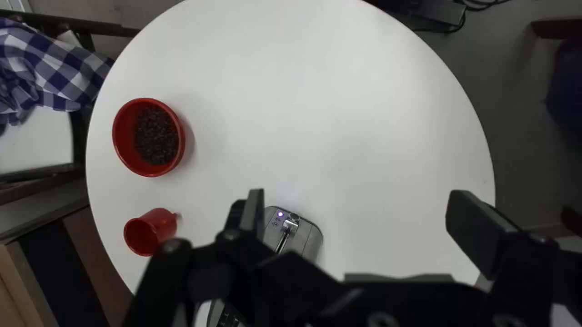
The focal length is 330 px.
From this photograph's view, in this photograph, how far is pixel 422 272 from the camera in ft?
2.223

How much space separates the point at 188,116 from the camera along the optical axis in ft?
2.405

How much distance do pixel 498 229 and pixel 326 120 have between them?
0.541m

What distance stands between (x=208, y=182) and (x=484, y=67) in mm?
1232

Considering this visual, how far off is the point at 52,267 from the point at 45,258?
3.8 centimetres

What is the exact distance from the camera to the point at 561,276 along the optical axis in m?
0.113

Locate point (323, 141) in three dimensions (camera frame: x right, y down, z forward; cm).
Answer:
(6.0, -4.8, 66.7)

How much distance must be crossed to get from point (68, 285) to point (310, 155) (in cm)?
100.1

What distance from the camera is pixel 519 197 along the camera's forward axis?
4.754 feet

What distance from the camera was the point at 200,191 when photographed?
0.773 m

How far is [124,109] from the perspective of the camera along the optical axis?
71.7 centimetres

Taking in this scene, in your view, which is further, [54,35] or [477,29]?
[477,29]

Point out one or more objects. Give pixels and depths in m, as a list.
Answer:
- small light [279,214]: 0.676 m
- red bowl [121,136]: 0.741 m

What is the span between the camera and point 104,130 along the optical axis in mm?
803

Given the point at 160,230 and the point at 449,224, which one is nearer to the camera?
the point at 449,224

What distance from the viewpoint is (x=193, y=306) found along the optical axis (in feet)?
0.366

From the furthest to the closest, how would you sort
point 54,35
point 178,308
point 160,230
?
point 54,35, point 160,230, point 178,308

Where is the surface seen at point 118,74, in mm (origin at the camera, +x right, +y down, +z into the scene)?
(-393, -205, 755)
